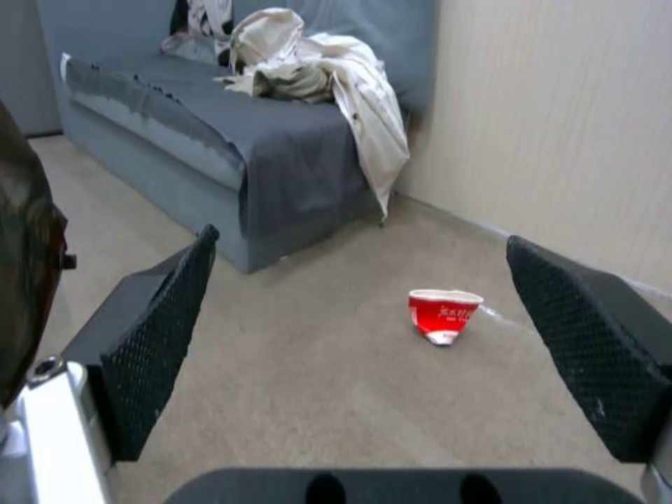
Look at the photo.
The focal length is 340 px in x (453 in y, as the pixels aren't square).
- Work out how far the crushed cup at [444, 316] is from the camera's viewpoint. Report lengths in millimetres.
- approx. 728 mm
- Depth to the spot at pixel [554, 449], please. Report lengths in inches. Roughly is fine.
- approx. 22 in
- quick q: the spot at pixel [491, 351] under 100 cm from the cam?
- yep
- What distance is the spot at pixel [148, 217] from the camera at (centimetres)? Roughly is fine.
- approx. 108 cm
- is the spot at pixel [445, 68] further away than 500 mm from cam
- yep
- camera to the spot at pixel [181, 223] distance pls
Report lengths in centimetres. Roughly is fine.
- approx. 104 cm
